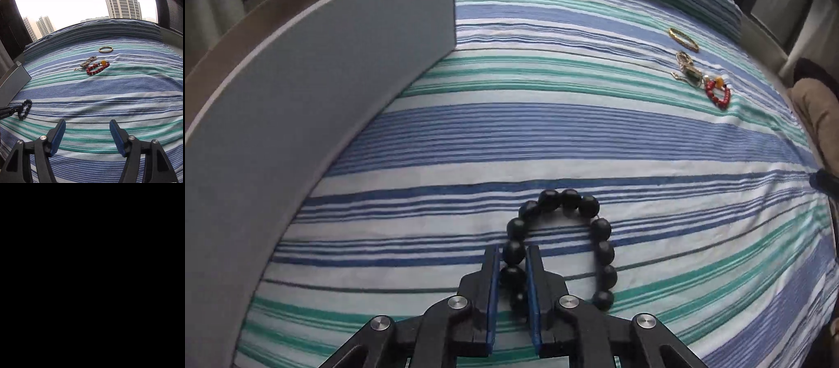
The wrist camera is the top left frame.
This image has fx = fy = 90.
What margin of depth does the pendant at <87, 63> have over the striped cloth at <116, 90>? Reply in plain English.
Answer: The depth gap between the striped cloth at <116, 90> and the farther pendant at <87, 63> is 0.085 m.
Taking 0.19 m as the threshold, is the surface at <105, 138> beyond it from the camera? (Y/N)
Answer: N
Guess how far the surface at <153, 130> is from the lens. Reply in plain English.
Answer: The depth at the surface at <153, 130> is 0.121 m.
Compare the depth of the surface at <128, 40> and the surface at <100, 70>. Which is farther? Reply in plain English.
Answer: Checking the surface at <128, 40> against the surface at <100, 70>, the farther from the camera turns out to be the surface at <128, 40>.
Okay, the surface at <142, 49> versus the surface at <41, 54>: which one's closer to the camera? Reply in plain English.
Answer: From the camera's viewpoint, the closer of the surface at <142, 49> and the surface at <41, 54> is the surface at <142, 49>.
